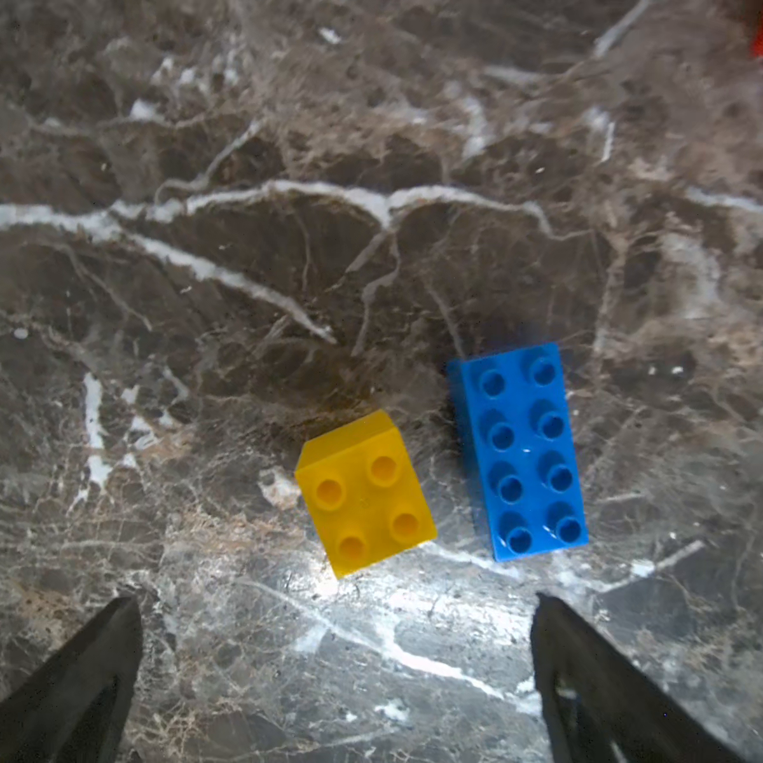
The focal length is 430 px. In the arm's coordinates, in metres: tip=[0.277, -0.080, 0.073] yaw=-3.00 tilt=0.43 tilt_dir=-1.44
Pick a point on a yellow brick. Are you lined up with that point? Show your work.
Yellow brick: at (365, 501)
Going straight down, the gripper lands at: (334, 568)
Offset right in the image ≈ 0.009 m
Offset up in the image ≈ 0.018 m
Image right, in the arm's axes = (cos(yaw), sin(yaw)) = (cos(-3.00), sin(-3.00)) = (-0.990, -0.141)
Image up, in the arm's axes = (-sin(yaw), cos(yaw)) = (0.141, -0.990)
Move = offset right * image right + offset up * image up = 0.009 * (-0.990, -0.141) + 0.018 * (0.141, -0.990) = (-0.006, -0.019) m
New position = tip + move = (0.277, -0.080) + (-0.006, -0.019) = (0.271, -0.099) m
Distance to move = sqrt((-0.006)^2 + (-0.019)^2) = 0.01992 m
Lined up (within 0.02 m)? 0.01992 < 0.02, so yes
